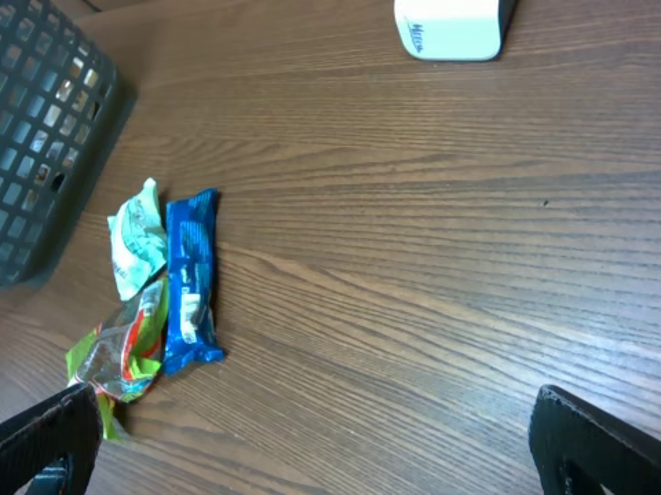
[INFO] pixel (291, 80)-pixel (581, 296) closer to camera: Pixel (581, 296).
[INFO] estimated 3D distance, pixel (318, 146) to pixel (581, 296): 26.9 centimetres.
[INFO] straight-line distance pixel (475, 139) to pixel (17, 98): 51.3 centimetres.
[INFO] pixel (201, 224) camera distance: 45.7 centimetres.
